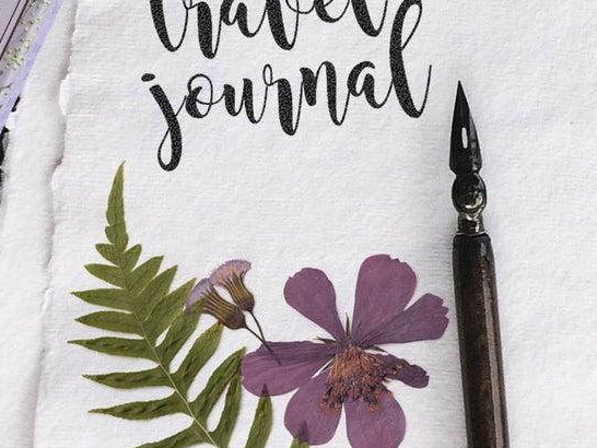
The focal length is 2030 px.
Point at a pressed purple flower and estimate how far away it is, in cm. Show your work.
Position in the image: (350, 355)
Edges: (292, 435), (411, 267)
Size in the image = sqrt((411 - 292)**2 + (435 - 267)**2) = 206 px
True size ~ 4.6 cm
Distance from the camera = focal length * true size / size in the image = 2030 * 4.6 / 206 = 45.3 cm
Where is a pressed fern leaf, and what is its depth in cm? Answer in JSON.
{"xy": [174, 374], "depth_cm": 45.5}
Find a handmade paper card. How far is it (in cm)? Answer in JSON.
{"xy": [334, 318], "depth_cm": 45.5}
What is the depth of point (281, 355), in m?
0.455
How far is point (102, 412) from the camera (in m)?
0.455
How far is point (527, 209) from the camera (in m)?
0.455
